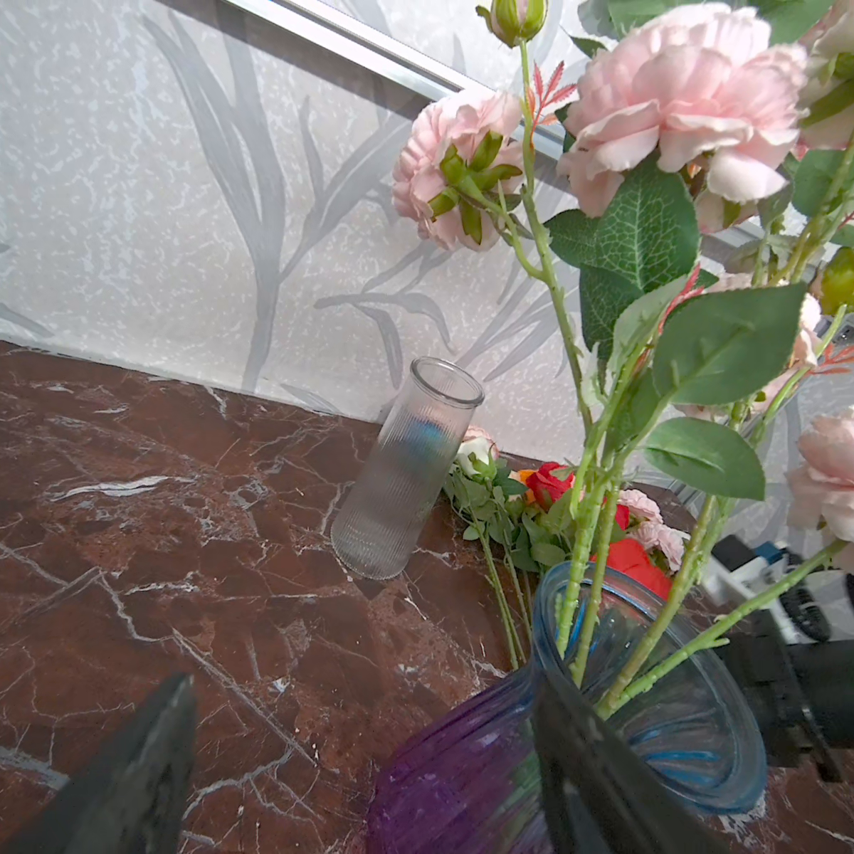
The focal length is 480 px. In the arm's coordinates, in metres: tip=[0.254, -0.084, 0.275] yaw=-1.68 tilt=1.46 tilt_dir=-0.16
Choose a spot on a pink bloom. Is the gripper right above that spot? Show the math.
Pink bloom: at (694, 90)
Where the gripper would land: below the image
Offset right in the image ≈ 0.075 m
Offset up in the image ≈ 0.143 m
Image right, in the arm's axes = (cos(yaw), sin(yaw)) = (cos(-1.68), sin(-1.68)) = (-0.109, -0.994)
Image up, in the arm's axes = (-sin(yaw), cos(yaw)) = (0.994, -0.109)
Move = offset right · image right + offset up · image up = 0.075 · (-0.109, -0.994) + 0.143 · (0.994, -0.109) = (0.134, -0.090) m
New position = tip + move = (0.254, -0.084) + (0.134, -0.090) = (0.388, -0.174) m
Length of the move = √(0.134² + (-0.090)²) = 0.161 m
Lined up (within 0.02 m)? 0.161 ≥ 0.02, so no
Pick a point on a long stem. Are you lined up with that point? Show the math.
Long stem: at (704, 642)
Where the gripper would land: below the image
Offset right in the image ≈ 0.193 m
Offset up in the image ≈ 0.083 m
Image right, in the arm's axes = (cos(yaw), sin(yaw)) = (cos(-1.68), sin(-1.68)) = (-0.109, -0.994)
Image up, in the arm's axes = (-sin(yaw), cos(yaw)) = (0.994, -0.109)
Move = offset right · image right + offset up · image up = 0.193 · (-0.109, -0.994) + 0.083 · (0.994, -0.109) = (0.061, -0.201) m
New position = tip + move = (0.254, -0.084) + (0.061, -0.201) = (0.315, -0.285) m
Length of the move = √(0.061² + (-0.201)²) = 0.210 m
Lined up (within 0.02 m)? 0.210 ≥ 0.02, so no
